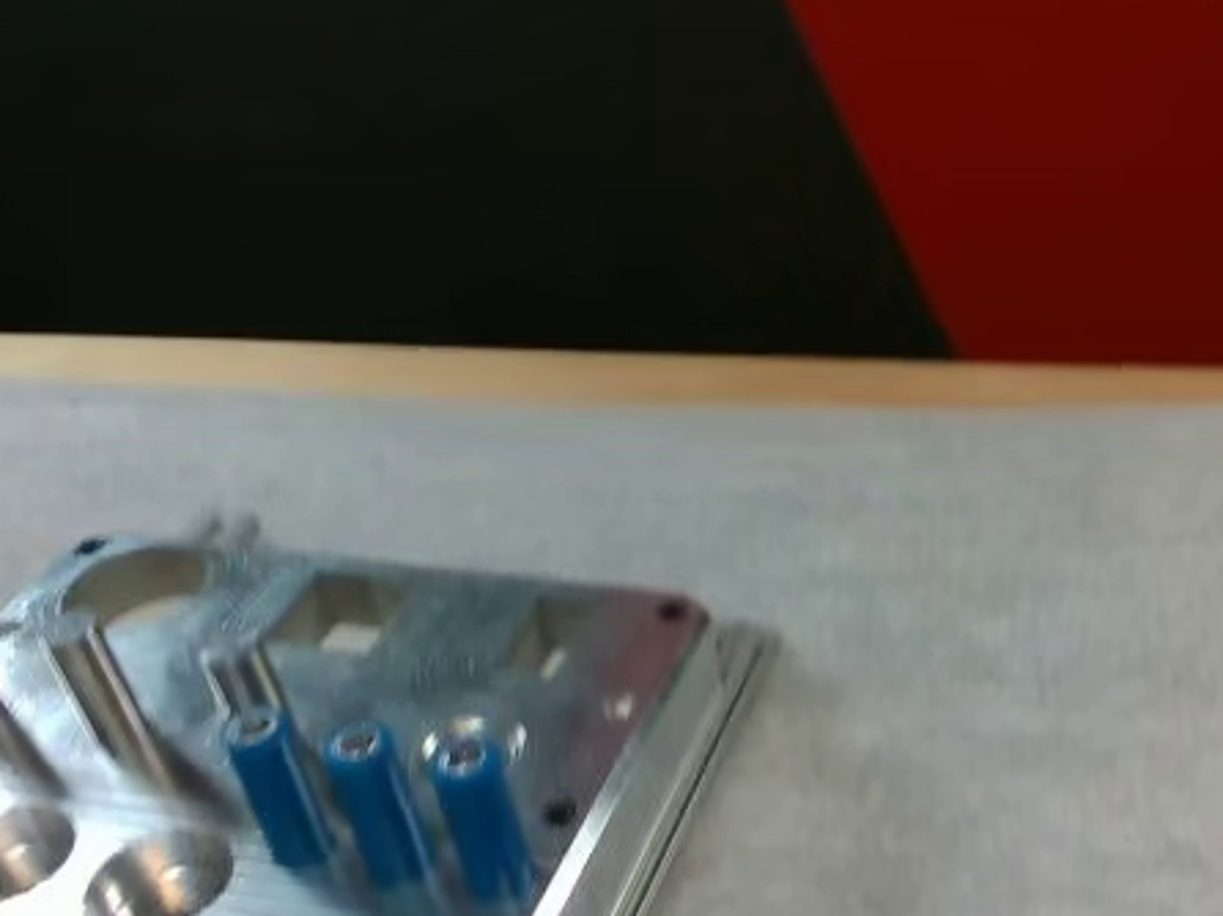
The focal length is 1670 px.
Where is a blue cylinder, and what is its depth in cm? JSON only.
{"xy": [261, 736], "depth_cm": 44.3}
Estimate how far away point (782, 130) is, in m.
1.05
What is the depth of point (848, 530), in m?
0.67
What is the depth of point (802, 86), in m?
1.02
